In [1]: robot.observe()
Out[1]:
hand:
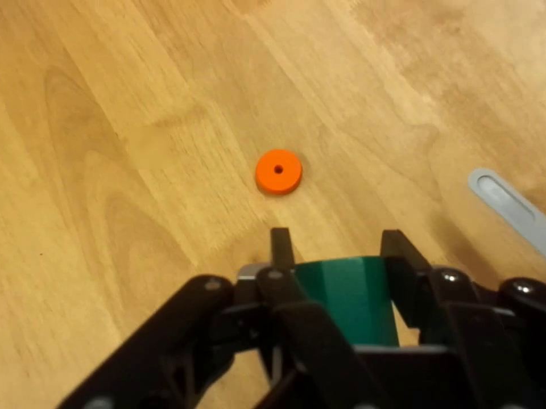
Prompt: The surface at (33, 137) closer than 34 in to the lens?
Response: yes

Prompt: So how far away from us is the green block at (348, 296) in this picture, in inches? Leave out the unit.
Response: 6.0

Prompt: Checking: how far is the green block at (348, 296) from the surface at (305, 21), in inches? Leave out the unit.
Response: 11.6

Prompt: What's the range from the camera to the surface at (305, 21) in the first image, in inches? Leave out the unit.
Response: 14.7

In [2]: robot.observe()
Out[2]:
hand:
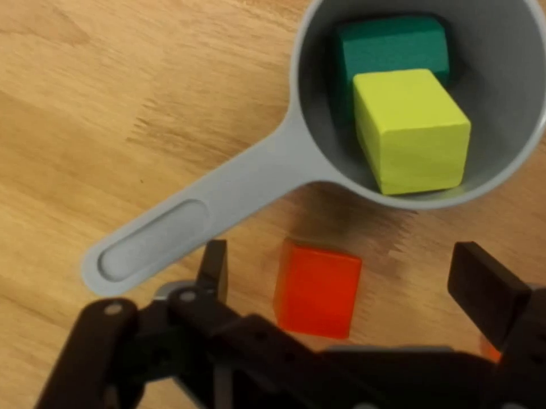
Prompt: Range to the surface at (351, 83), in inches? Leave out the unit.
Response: 5.9

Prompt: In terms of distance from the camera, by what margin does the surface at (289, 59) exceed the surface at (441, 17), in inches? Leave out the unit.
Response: 1.1

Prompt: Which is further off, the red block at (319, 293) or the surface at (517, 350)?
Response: red block at (319, 293)

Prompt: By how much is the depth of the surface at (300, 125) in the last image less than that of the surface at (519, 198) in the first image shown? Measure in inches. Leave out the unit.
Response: 5.2

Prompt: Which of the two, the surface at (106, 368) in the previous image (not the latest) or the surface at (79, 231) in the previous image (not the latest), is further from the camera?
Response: surface at (79, 231) in the previous image (not the latest)

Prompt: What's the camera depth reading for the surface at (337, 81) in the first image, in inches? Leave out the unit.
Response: 14.0

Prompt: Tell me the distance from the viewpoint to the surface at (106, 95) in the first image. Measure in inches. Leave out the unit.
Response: 14.7

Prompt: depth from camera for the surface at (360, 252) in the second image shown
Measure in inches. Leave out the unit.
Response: 7.7

